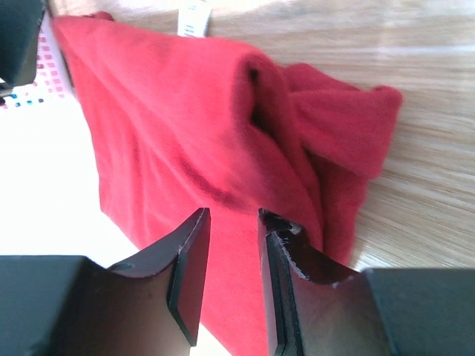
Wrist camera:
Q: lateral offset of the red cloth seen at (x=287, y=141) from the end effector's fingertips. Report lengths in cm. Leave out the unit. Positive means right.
2.1
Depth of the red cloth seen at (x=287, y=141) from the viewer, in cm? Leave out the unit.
10.9
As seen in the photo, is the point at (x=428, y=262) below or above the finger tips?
below
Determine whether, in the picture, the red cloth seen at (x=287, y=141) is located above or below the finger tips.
above
